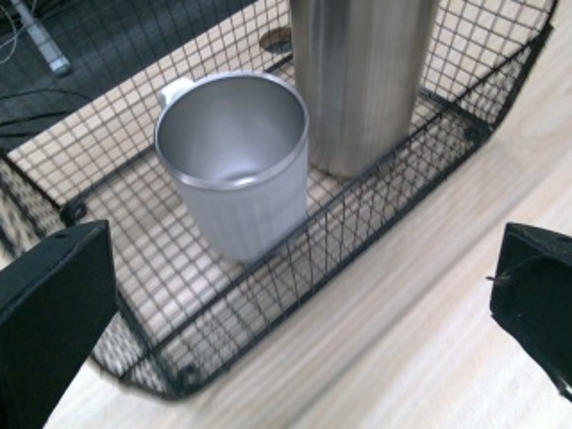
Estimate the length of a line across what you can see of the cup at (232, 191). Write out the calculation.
Physical size ≈ 12.0 cm
Endpoints: (232, 72), (232, 258)
Size in pixels = 258 − 72 = 186 px
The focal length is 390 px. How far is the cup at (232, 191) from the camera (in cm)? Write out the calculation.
Distance from the camera = focal length × physical size / size in pixels = 390 × 12.0 / 186 = 25.2 cm
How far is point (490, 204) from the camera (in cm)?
29.1
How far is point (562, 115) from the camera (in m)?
0.33
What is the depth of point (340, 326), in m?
0.26
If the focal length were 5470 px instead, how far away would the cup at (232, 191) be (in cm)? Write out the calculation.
Distance from the camera = focal length × physical size / size in pixels = 5470 × 12.0 / 186 = 352.9 cm
